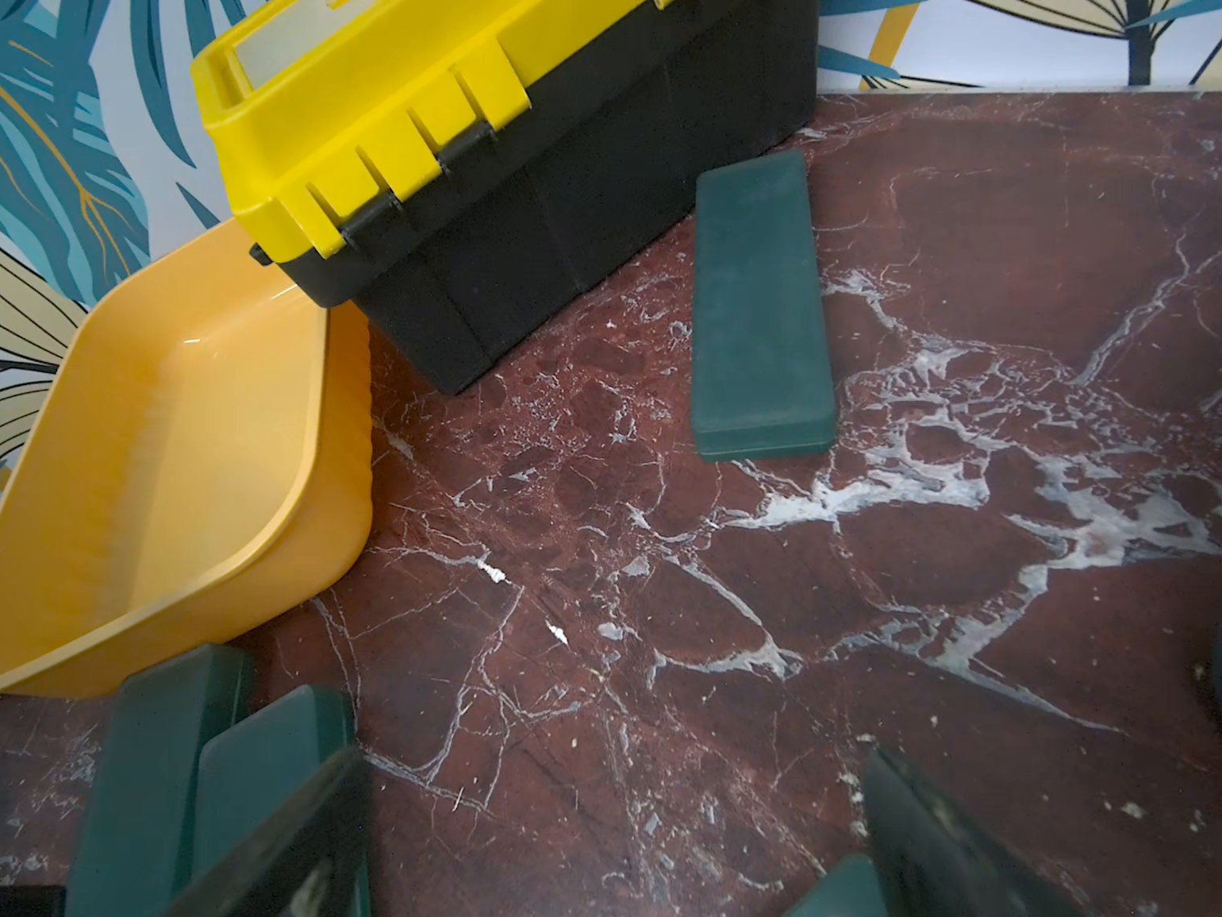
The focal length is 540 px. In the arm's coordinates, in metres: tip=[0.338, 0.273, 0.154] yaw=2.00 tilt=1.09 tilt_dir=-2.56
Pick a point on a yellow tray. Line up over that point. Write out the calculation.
Yellow tray: pixel (183, 510)
Going straight down, the gripper lands at: (719, 822)
Error right in the picture ~ -0.374 m
Error up in the picture ~ 0.187 m
Picture right, in the arm's axes = (cos(yaw), sin(yaw)) = (cos(2.00), sin(2.00)) = (-0.416, 0.909)
Picture up, in the arm's axes = (-sin(yaw), cos(yaw)) = (-0.909, -0.416)
Move = error right * picture right + error up * picture up = -0.374 * (-0.416, 0.909) + 0.187 * (-0.909, -0.416) = (-0.014, -0.418) m
Goal = tip + move = (0.338, 0.273) + (-0.014, -0.418) = (0.324, -0.145) m
Distance to move = sqrt((-0.014)**2 + (-0.418)**2) = 0.418 m
Lined up to begin with (within 0.02 m)? 0.418 >= 0.02, so no
